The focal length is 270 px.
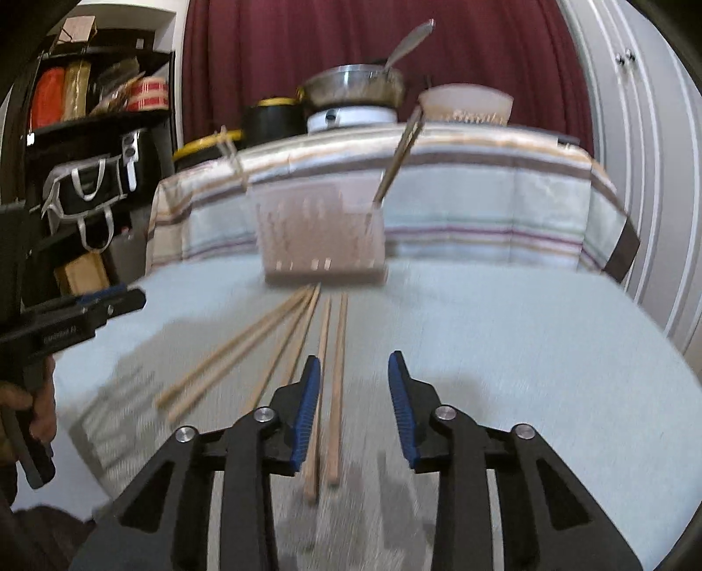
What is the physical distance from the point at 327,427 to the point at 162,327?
29.1cm

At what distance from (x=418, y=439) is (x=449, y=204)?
1.557 ft

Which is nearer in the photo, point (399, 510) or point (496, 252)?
point (399, 510)

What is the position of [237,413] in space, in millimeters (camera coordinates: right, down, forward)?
(-91, 92, 183)

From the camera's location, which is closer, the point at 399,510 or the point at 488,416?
the point at 399,510

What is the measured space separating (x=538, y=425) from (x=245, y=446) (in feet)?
0.611

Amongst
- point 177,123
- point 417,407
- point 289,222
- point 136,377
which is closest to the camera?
point 417,407

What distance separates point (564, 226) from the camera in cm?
37.5

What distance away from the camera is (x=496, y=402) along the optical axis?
16.9 centimetres

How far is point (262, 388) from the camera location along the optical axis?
0.206 m

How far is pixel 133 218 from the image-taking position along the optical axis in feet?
2.670

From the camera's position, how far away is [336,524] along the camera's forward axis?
107 millimetres

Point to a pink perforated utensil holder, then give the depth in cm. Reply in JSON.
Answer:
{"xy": [323, 233], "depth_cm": 34.1}

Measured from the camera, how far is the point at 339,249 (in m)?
0.350

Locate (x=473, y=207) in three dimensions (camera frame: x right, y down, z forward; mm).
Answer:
(223, -166, 447)

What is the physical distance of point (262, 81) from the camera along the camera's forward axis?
2.824 ft

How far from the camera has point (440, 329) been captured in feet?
0.852

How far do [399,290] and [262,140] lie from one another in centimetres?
66.9
